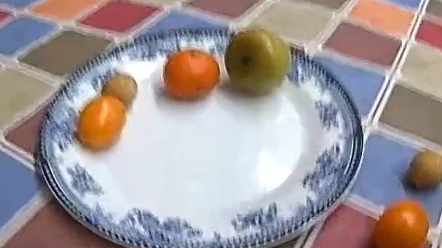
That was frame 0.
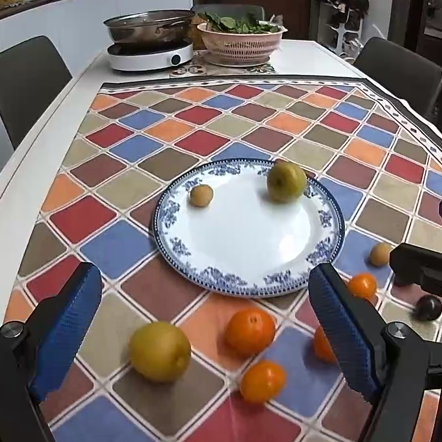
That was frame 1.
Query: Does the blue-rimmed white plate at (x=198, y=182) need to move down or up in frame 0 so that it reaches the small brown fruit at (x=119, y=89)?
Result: up
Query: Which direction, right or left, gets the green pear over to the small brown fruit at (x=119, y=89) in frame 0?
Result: left
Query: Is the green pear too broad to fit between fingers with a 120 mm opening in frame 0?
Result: no
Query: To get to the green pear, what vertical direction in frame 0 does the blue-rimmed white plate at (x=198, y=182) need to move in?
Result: up
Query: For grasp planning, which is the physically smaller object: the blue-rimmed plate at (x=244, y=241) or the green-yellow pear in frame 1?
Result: the green-yellow pear
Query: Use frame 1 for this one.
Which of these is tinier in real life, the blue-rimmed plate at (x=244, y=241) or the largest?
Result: the largest
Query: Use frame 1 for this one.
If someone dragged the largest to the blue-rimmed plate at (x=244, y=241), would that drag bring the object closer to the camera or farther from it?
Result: farther
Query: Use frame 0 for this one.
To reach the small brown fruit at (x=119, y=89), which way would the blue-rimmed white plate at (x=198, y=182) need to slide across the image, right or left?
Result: left
